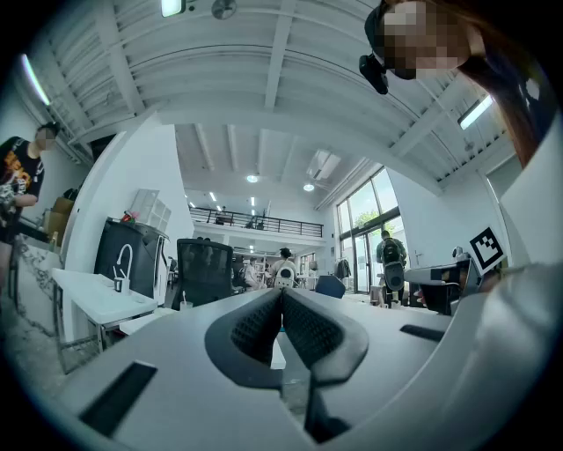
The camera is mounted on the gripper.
From where the picture was taken, pixel 337,205 is about 7.13 meters away.
Pixel 343,228 sits 6.58 meters from the camera.
The depth gap between pixel 368,129 and the farther pixel 342,265 is 4.03 meters.
